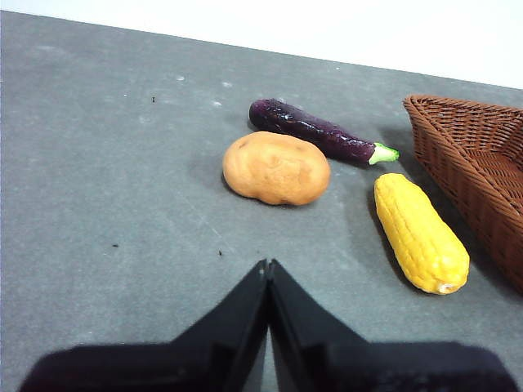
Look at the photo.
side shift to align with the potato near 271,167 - Right 3 mm.
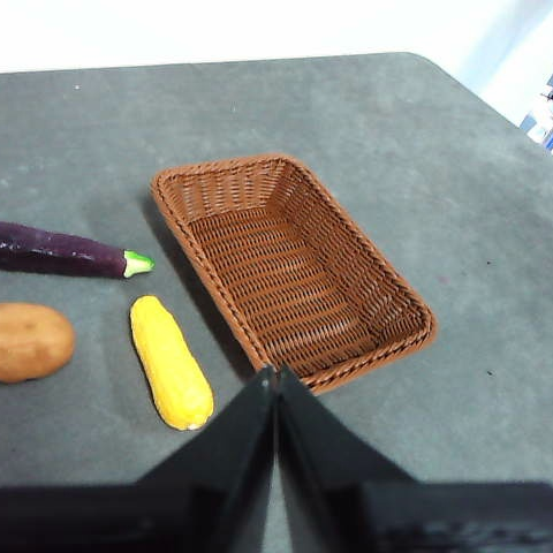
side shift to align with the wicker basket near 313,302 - Right 41 mm.
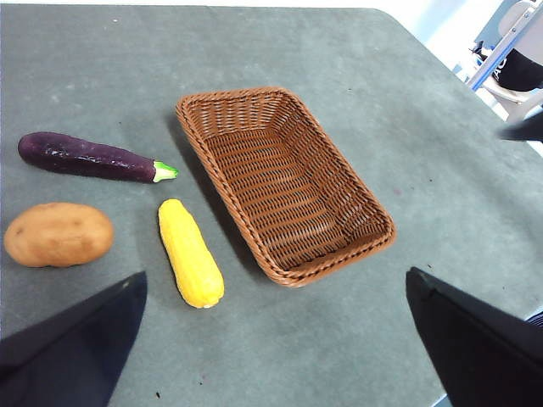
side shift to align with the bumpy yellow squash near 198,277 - Left 79 mm.
